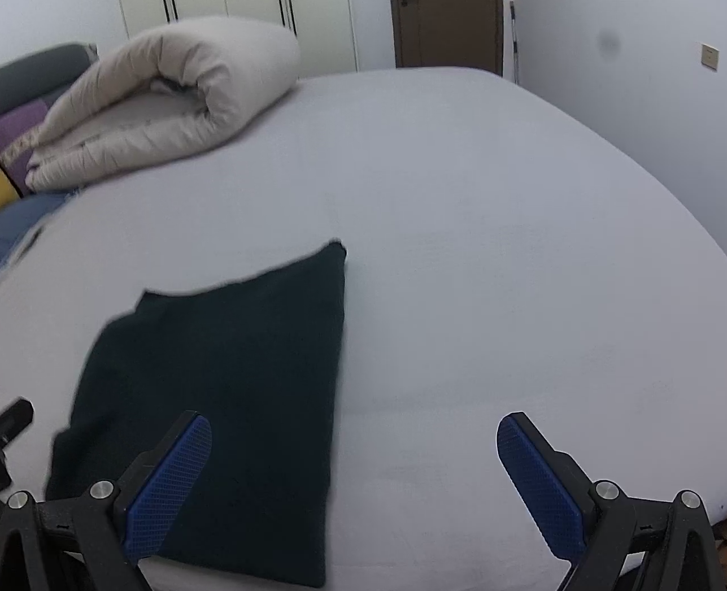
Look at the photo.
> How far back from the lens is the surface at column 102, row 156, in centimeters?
78.8
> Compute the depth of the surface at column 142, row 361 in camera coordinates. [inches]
13.4
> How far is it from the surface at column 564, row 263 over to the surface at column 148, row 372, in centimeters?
52.1
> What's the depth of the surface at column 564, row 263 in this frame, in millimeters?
401
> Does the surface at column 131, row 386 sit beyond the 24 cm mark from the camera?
yes
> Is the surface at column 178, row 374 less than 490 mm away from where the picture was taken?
yes
